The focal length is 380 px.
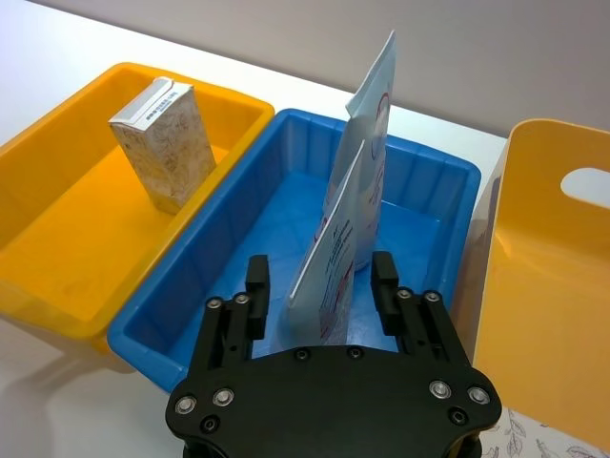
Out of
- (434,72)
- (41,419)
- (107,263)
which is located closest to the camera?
(41,419)

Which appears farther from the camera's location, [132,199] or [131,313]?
[132,199]

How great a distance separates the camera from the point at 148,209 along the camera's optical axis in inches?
13.72

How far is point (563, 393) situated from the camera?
0.26 m

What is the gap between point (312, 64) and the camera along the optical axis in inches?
17.94

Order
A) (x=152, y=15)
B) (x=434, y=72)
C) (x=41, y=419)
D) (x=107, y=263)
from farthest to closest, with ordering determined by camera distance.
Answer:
1. (x=152, y=15)
2. (x=434, y=72)
3. (x=107, y=263)
4. (x=41, y=419)

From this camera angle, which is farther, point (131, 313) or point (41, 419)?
point (41, 419)

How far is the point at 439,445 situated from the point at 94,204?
35.6cm

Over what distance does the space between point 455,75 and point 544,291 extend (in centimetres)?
23.1

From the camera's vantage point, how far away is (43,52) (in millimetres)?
506

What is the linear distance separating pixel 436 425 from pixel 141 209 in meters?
0.32

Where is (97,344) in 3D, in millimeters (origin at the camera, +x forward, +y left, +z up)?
(226, 127, -72)

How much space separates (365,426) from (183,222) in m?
0.19

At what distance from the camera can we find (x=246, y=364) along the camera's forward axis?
117 mm

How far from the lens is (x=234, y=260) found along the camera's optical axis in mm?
318

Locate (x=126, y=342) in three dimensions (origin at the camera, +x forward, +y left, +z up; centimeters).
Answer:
(20.0, 9.7, -6.2)

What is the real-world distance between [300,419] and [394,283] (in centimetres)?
7.7

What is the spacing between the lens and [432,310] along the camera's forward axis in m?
0.15

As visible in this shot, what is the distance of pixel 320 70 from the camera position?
17.99 inches

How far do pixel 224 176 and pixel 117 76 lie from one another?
176 millimetres

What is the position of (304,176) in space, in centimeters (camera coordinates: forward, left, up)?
(37.7, 0.2, 5.0)

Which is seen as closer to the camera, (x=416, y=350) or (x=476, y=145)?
(x=416, y=350)

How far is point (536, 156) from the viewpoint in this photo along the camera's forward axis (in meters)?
0.28
